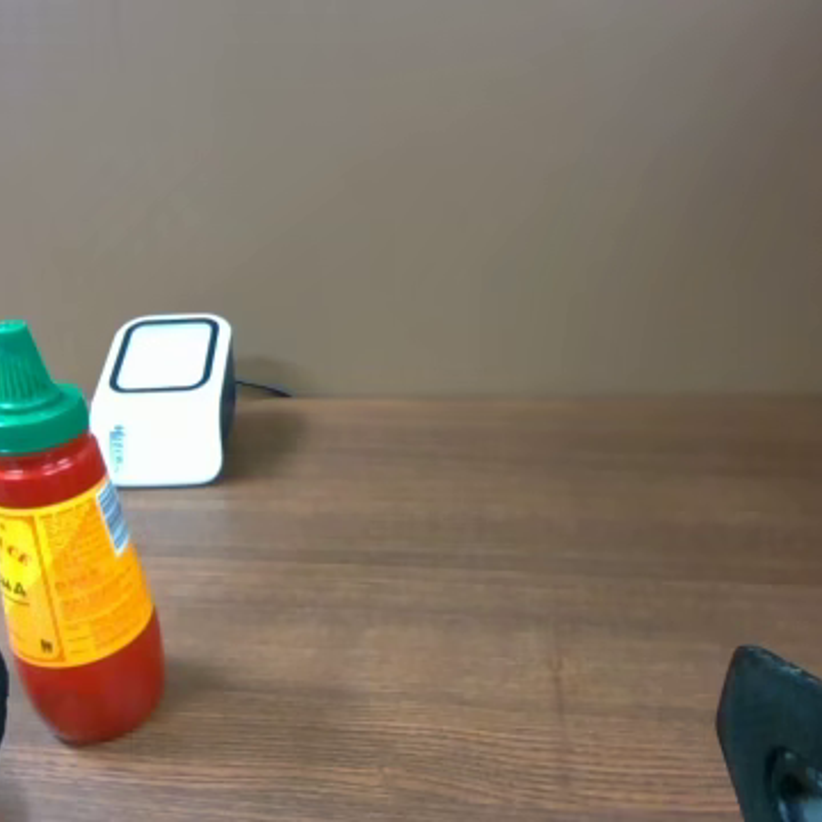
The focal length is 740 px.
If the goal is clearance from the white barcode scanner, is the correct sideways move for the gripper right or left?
Right.
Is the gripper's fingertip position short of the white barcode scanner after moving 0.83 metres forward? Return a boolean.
False
